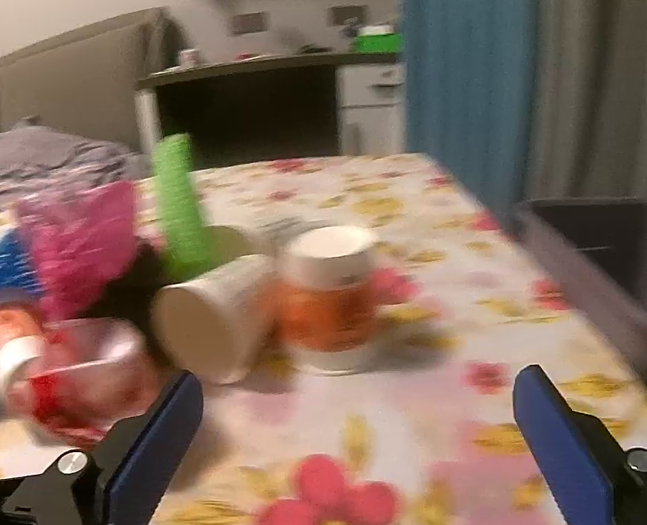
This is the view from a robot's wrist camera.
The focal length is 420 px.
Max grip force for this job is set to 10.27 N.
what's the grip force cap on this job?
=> 10.27 N
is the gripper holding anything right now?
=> No, it's empty.
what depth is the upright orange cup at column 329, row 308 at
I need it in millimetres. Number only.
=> 241
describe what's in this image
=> An open gripper with blue-padded fingers faces a table with a floral cloth, holding paper cups and colourful netting-like items, with a bed, desk and curtains behind.
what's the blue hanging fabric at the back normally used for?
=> It's a curtain, normally used to cover a window or block light.
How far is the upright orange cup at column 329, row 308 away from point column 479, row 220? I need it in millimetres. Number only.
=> 272
